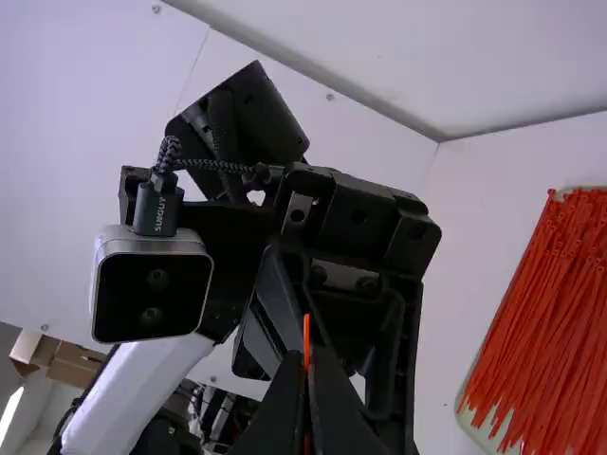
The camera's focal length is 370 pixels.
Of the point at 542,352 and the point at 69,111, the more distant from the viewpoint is the point at 69,111.
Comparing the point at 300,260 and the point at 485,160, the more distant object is the point at 485,160.
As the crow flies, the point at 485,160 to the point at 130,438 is 73.3 centimetres.
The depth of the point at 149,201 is 13.7 centimetres.
